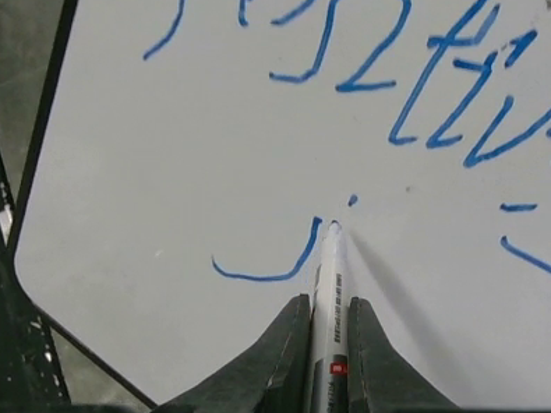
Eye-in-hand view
Of pixel (170, 156) and pixel (382, 401), which sits deeper in the scene?
Answer:
pixel (170, 156)
What depth does the camera see pixel (179, 112) at? Use cm. No need to be exact.
Answer:
22
Pixel (310, 81) or pixel (290, 334), which one's closer?
Answer:
pixel (290, 334)
Where along the depth axis is pixel (216, 155), counting from the camera? Use cm. No need to be exact.
Answer:
22
